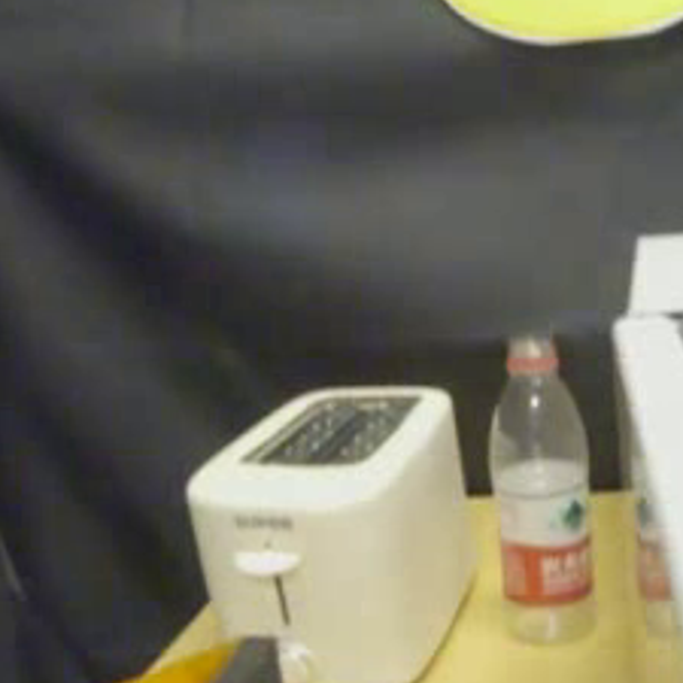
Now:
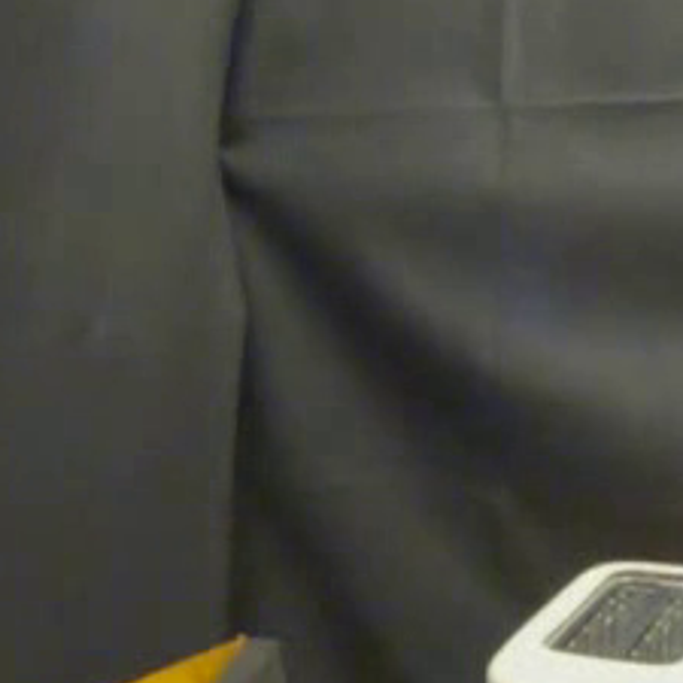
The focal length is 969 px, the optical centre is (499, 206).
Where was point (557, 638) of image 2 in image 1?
[254, 457]
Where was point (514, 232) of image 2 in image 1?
[200, 98]
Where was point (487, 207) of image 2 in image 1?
[174, 79]
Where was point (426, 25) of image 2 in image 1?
out of view
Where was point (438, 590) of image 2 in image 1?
[170, 438]
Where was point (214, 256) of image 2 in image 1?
out of view
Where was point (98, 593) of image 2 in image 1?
out of view
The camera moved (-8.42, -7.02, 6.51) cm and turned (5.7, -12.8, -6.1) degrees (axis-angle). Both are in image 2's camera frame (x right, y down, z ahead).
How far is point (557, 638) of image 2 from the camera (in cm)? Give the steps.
In image 1: (254, 457)
Lens distortion: too large to triangulate
Depth ≈ 53.6 cm
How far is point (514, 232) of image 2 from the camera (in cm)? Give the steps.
In image 1: (200, 98)
Lens distortion: too large to triangulate
Depth ≈ 86.9 cm
